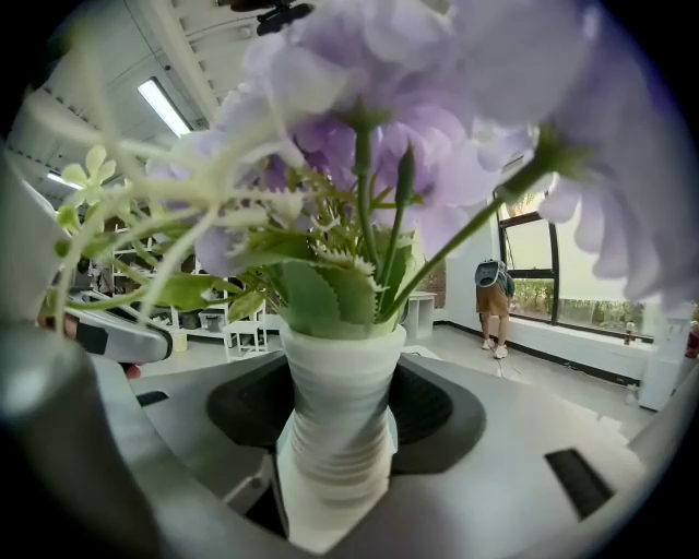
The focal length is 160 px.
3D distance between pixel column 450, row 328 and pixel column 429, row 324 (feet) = 2.3
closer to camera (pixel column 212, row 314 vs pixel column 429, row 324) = pixel column 212, row 314
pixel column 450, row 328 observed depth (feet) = 9.2
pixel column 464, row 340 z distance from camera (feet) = 7.3
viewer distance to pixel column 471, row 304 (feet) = 8.2
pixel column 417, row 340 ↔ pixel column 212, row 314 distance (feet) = 10.1
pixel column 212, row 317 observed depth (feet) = 6.3
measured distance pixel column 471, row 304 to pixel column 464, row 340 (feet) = 2.2
